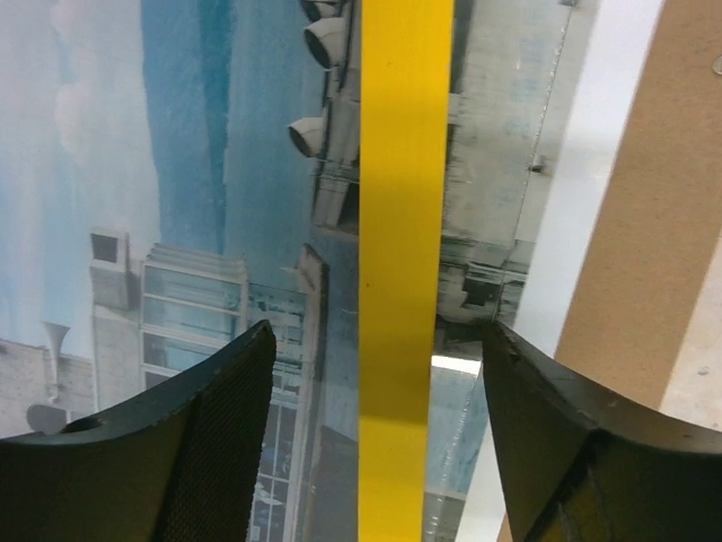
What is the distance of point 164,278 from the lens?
0.542 ft

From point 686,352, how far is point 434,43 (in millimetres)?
119

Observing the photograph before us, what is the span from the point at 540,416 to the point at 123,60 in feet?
0.483

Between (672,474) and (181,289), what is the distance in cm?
14.9

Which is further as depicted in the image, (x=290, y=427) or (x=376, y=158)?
(x=290, y=427)

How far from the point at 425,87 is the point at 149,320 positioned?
0.124 meters

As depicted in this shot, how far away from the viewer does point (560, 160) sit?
13.0 centimetres

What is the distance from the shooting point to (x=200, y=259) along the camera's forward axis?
160mm

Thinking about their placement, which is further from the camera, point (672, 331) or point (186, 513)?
point (672, 331)

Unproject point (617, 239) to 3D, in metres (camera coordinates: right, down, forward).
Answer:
(0.072, -0.009, 0.134)

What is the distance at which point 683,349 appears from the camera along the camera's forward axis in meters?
0.144

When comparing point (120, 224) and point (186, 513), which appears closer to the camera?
point (186, 513)

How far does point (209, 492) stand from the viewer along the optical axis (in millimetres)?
93

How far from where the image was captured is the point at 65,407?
0.632 feet

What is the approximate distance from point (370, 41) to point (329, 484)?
149 mm

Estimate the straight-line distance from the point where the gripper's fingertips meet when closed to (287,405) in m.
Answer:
0.047

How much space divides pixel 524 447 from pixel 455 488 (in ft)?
0.255

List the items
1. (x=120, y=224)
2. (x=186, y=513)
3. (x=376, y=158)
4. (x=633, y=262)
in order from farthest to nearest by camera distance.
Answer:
1. (x=120, y=224)
2. (x=633, y=262)
3. (x=376, y=158)
4. (x=186, y=513)

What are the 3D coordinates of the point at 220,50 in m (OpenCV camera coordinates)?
(-0.040, -0.062, 0.138)

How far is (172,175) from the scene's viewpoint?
15.3 centimetres

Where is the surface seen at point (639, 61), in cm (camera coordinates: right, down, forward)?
(7.0, -5.3, 12.0)

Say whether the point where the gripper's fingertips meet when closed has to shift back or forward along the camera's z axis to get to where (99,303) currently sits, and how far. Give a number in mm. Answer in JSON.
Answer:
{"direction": "forward", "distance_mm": 24}

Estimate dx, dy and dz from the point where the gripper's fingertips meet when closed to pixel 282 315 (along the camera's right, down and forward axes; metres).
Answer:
(-0.031, -0.005, 0.012)

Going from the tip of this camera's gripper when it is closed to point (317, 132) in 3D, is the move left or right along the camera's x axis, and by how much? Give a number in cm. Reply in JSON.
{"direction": "left", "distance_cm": 1.8}

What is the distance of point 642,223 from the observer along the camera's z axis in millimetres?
132

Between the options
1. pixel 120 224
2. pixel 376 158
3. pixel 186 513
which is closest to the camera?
pixel 186 513

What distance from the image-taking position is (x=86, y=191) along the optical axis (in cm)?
16.1
